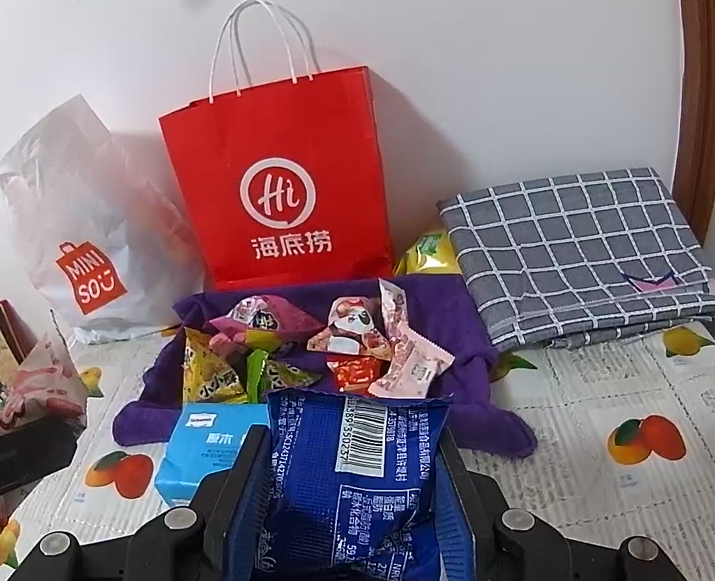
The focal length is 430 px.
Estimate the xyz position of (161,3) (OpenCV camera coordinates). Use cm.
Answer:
(-24.2, -37.0, 41.3)

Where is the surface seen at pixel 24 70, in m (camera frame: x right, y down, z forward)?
(-0.493, -0.346, 0.438)

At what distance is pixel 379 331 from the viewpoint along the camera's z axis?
0.43 metres

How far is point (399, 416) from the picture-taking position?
11.1cm

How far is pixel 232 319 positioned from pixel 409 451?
0.35m

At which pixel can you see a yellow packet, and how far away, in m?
(428, 254), 0.516 m

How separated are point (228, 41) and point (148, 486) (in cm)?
50.3

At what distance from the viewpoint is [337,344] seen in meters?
0.41

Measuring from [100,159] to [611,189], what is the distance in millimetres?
646

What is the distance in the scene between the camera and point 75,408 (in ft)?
0.38

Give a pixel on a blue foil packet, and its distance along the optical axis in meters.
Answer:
(351, 489), 0.095 meters

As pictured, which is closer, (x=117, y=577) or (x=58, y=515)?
(x=117, y=577)

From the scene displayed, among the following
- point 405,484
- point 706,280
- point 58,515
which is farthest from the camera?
point 706,280

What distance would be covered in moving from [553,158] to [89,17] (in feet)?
2.17

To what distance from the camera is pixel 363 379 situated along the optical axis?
38.1 cm

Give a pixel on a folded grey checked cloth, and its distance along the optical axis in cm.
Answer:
(578, 249), 47.7 cm

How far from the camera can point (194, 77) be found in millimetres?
476

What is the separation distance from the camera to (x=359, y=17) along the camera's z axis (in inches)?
17.30

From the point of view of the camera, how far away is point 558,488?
281mm

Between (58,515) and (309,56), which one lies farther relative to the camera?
(309,56)
